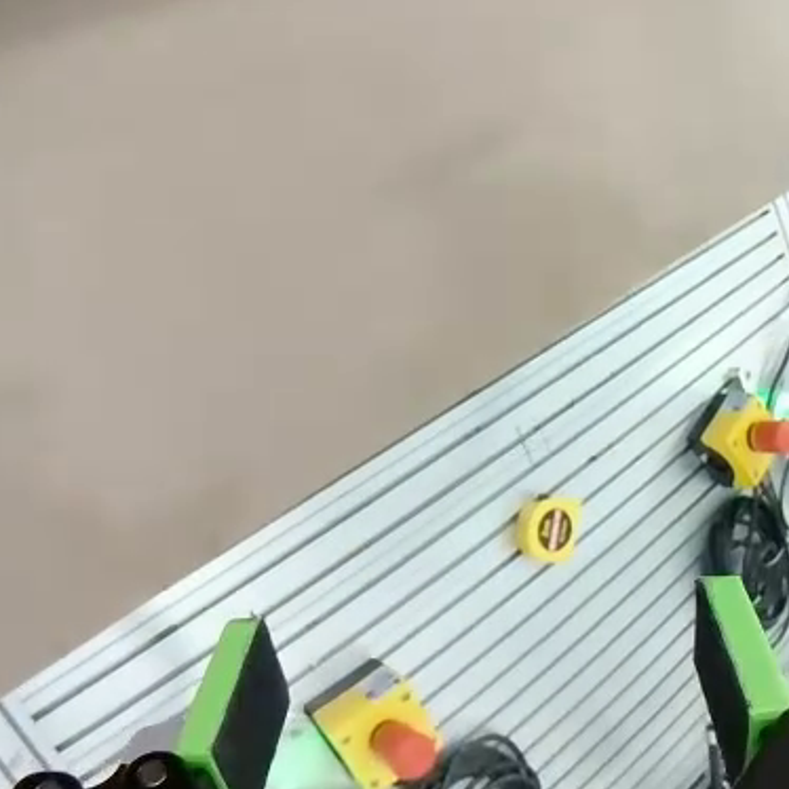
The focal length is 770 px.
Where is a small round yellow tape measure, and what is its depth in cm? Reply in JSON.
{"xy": [549, 520], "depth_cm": 69.0}
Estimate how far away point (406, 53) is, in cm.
46.6
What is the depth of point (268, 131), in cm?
41.8
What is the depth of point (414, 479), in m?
0.64
